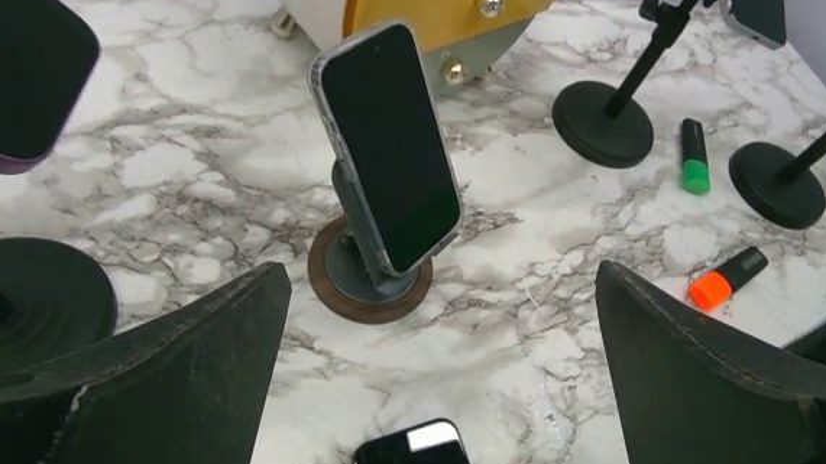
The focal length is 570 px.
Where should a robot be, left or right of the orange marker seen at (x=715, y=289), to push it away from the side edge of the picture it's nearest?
right
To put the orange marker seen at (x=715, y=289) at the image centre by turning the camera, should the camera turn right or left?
right
